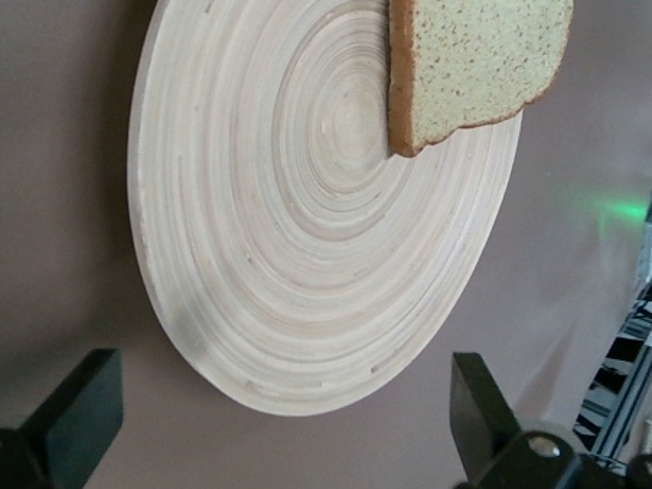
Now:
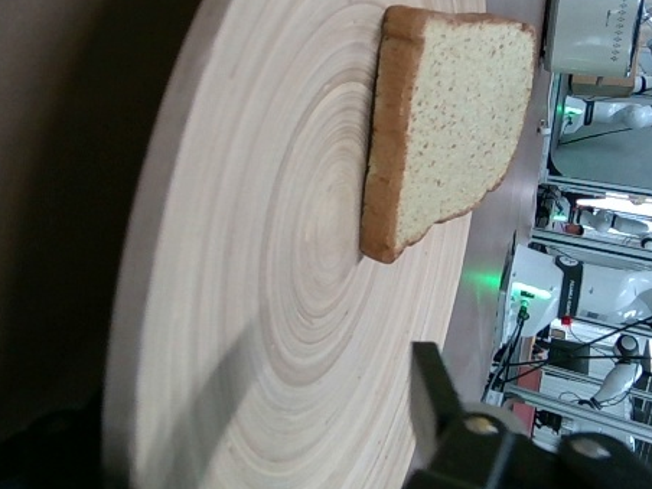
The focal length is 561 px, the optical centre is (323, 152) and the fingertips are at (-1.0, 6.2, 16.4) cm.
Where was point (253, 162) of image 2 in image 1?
[252, 69]
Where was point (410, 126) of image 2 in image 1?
[415, 44]
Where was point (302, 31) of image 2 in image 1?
out of view
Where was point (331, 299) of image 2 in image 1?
[357, 181]
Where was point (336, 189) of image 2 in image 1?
[354, 96]
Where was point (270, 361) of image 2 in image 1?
[290, 214]
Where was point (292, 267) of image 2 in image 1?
[308, 149]
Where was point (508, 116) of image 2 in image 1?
[542, 33]
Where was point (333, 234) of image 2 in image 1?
[355, 131]
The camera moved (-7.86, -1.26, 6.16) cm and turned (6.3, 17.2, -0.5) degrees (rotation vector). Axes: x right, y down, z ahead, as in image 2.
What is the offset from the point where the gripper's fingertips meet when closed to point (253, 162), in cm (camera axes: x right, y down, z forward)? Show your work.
Match in image 1: (252, 69)
Lens distortion: small
Corrected for the turn = (252, 69) rotated by (-6.3, -17.2, 0.5) degrees = (71, 126)
Shift in x = 71 - 253 = -182 px
Pixels from centre = 71 - 323 = -252 px
Depth = (focal length * move right - pixels from centre * move ahead) / shift = (561 * (-7.86) - (-252) * 6.16) / (-182) = (-4409.46 - (-1552.32)) / (-182) = -2857.14 / (-182) = 15.7 cm
Right of the camera = (x - centre x) * depth / focal length = (253 - 323) * 15.7 / 561 = -2.0 cm
Down from the camera = (y - centre y) * depth / focal length = (162 - 152) * 15.7 / 561 = 0.3 cm
From the fingertips = (right, down, depth) - fingertips = (-2.0, 0.3, 15.7) - (-1.0, 6.2, 16.4) = (-1.0, -5.9, -0.7) cm
Would the fingertips close on that exact spot? no
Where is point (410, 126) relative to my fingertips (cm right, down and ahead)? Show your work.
Match in image 1: (415, 44)
Lens distortion: small
Corrected for the turn = (415, 44) rotated by (-6.3, -17.2, 0.5) degrees = (246, 108)
Shift in x = 246 - 410 = -164 px
Pixels from centre = 246 - 323 = -77 px
Depth = (focal length * move right - pixels from centre * move ahead) / shift = (561 * (-7.86) - (-77) * 6.16) / (-164) = (-4409.46 - (-474.32)) / (-164) = -3935.14 / (-164) = 24.0 cm
Right of the camera = (x - centre x) * depth / focal length = (410 - 323) * 24.0 / 561 = 3.7 cm
Down from the camera = (y - centre y) * depth / focal length = (126 - 152) * 24.0 / 561 = -1.1 cm
From the fingertips = (right, down, depth) - fingertips = (3.7, -1.1, 24.0) - (-1.0, 6.2, 16.4) = (4.7, -7.3, 7.6) cm
Would the fingertips close on that exact spot? no
